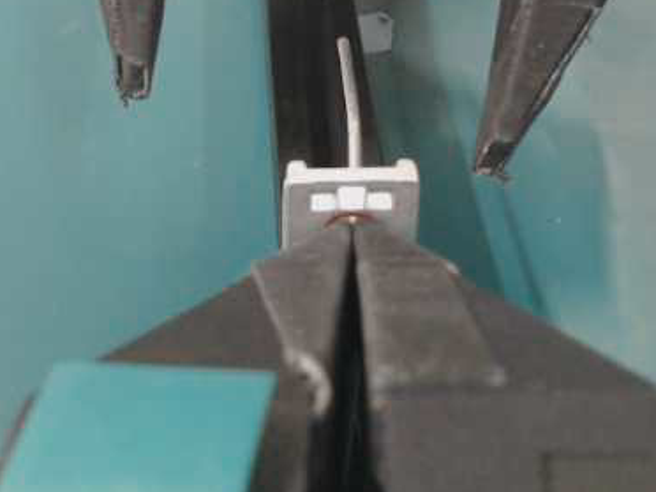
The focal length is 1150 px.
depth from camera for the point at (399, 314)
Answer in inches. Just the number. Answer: 4.2
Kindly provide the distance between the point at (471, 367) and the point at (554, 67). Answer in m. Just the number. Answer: 0.092
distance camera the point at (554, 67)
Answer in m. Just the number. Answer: 0.173
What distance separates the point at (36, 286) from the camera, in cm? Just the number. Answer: 22.5
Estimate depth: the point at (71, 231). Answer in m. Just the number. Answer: 0.236
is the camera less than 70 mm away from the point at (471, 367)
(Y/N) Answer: N
